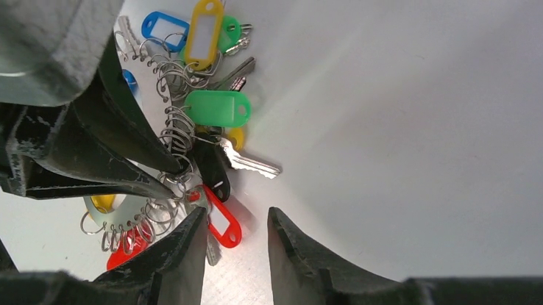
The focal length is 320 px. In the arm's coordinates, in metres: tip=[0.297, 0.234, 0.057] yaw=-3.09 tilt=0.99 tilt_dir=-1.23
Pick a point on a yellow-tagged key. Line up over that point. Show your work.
Yellow-tagged key: at (206, 22)
Where the gripper would land: (271, 207)
Gap right in the picture ≈ -0.042 m
Gap up in the picture ≈ 0.122 m
Picture right, in the arm's axes = (cos(yaw), sin(yaw)) = (cos(-3.09), sin(-3.09)) = (-0.999, -0.052)
Picture up, in the arm's axes = (-sin(yaw), cos(yaw)) = (0.052, -0.999)
Move = gap right · picture right + gap up · picture up = -0.042 · (-0.999, -0.052) + 0.122 · (0.052, -0.999) = (0.048, -0.120) m
Target = tip + move = (0.297, 0.234) + (0.048, -0.120) = (0.345, 0.114) m
Length of the move = √(0.048² + (-0.120)²) = 0.129 m
Lined up already (within 0.02 m)? 0.129 ≥ 0.02, so no
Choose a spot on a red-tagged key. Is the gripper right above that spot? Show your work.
Red-tagged key: at (225, 228)
Where the gripper would land: (271, 207)
Gap right in the picture ≈ -0.031 m
Gap up in the picture ≈ -0.014 m
Picture right, in the arm's axes = (cos(yaw), sin(yaw)) = (cos(-3.09), sin(-3.09)) = (-0.999, -0.052)
Picture up, in the arm's axes = (-sin(yaw), cos(yaw)) = (0.052, -0.999)
Move = gap right · picture right + gap up · picture up = -0.031 · (-0.999, -0.052) + (-0.014) · (0.052, -0.999) = (0.030, 0.016) m
Target = tip + move = (0.297, 0.234) + (0.030, 0.016) = (0.327, 0.250) m
Length of the move = √(0.030² + 0.016²) = 0.034 m
Lined up (within 0.02 m)? 0.034 ≥ 0.02, so no
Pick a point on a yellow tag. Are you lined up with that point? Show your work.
Yellow tag: at (101, 206)
Where the gripper would land: (271, 207)
Gap right in the picture ≈ -0.134 m
Gap up in the picture ≈ -0.002 m
Picture right, in the arm's axes = (cos(yaw), sin(yaw)) = (cos(-3.09), sin(-3.09)) = (-0.999, -0.052)
Picture up, in the arm's axes = (-sin(yaw), cos(yaw)) = (0.052, -0.999)
Move = gap right · picture right + gap up · picture up = -0.134 · (-0.999, -0.052) + (-0.002) · (0.052, -0.999) = (0.134, 0.009) m
Target = tip + move = (0.297, 0.234) + (0.134, 0.009) = (0.431, 0.243) m
Length of the move = √(0.134² + 0.009²) = 0.134 m
Lined up (within 0.02 m)? 0.134 ≥ 0.02, so no
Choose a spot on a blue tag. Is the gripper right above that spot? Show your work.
Blue tag: at (160, 25)
Where the gripper would land: (271, 207)
Gap right in the picture ≈ -0.083 m
Gap up in the picture ≈ 0.132 m
Picture right, in the arm's axes = (cos(yaw), sin(yaw)) = (cos(-3.09), sin(-3.09)) = (-0.999, -0.052)
Picture up, in the arm's axes = (-sin(yaw), cos(yaw)) = (0.052, -0.999)
Move = gap right · picture right + gap up · picture up = -0.083 · (-0.999, -0.052) + 0.132 · (0.052, -0.999) = (0.090, -0.128) m
Target = tip + move = (0.297, 0.234) + (0.090, -0.128) = (0.387, 0.106) m
Length of the move = √(0.090² + (-0.128)²) = 0.156 m
Lined up (within 0.02 m)? 0.156 ≥ 0.02, so no
